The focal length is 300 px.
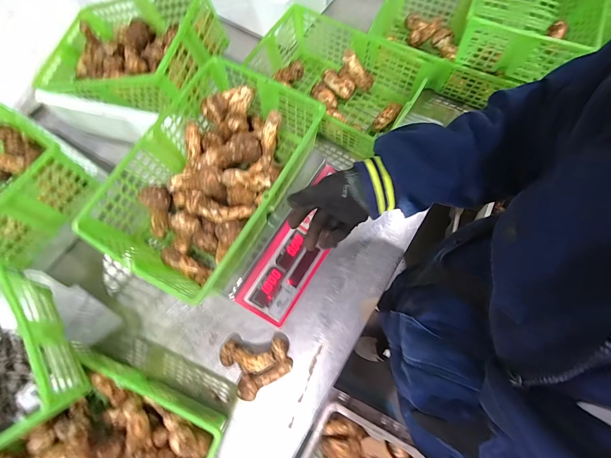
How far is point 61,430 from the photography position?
1.531ft

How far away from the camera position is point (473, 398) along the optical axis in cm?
29.9

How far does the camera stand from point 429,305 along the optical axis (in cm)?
36.4

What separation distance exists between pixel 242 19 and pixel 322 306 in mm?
705

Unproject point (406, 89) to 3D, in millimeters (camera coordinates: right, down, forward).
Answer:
(227, -313, 668)

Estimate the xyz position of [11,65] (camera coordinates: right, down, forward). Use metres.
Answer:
(-0.645, -0.359, 0.674)

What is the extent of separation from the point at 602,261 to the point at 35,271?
80.4cm

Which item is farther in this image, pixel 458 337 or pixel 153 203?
pixel 153 203

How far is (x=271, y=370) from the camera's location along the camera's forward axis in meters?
0.521

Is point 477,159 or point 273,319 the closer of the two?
point 477,159

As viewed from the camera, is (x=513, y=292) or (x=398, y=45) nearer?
(x=513, y=292)

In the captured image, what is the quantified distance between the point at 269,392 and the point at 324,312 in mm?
167

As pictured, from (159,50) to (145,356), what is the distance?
1.872 ft

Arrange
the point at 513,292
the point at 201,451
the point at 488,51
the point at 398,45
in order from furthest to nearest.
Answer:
the point at 398,45 → the point at 488,51 → the point at 201,451 → the point at 513,292

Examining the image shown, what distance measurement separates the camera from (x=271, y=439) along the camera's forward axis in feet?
1.684

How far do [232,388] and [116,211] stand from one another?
356 millimetres

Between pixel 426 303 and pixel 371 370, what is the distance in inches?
35.88

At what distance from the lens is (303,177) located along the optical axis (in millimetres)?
547

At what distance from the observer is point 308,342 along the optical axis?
0.551 m

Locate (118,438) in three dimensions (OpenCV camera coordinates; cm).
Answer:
(-27.9, 31.1, 45.2)

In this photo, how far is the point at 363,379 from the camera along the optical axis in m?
1.131

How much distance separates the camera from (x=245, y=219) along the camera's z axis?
463 millimetres

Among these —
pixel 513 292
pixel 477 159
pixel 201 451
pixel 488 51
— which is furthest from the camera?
pixel 488 51
